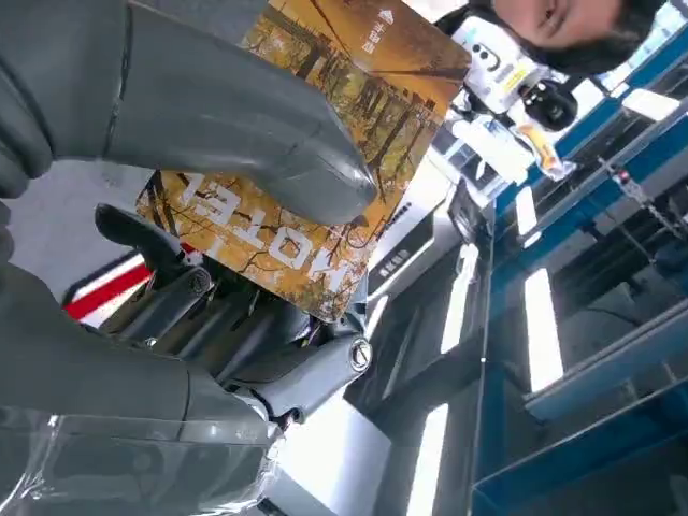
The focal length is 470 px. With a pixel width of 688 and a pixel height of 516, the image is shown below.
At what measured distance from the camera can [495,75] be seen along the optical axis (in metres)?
1.904

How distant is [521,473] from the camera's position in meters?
2.186

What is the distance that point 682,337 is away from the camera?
6.783 ft

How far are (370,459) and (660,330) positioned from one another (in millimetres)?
2616

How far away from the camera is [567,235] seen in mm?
4358

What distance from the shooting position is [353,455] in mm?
3883

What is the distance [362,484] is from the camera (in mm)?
3724

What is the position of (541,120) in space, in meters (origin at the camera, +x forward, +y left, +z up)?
(2.081, -0.878, 0.611)

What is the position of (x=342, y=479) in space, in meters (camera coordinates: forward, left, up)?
(3.633, 0.015, -1.752)

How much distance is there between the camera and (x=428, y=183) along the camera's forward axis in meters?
7.881

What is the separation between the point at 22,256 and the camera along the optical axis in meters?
2.412

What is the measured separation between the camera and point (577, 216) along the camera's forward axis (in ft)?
13.999

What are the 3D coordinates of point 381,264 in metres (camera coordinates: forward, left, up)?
(8.620, -0.679, -0.131)
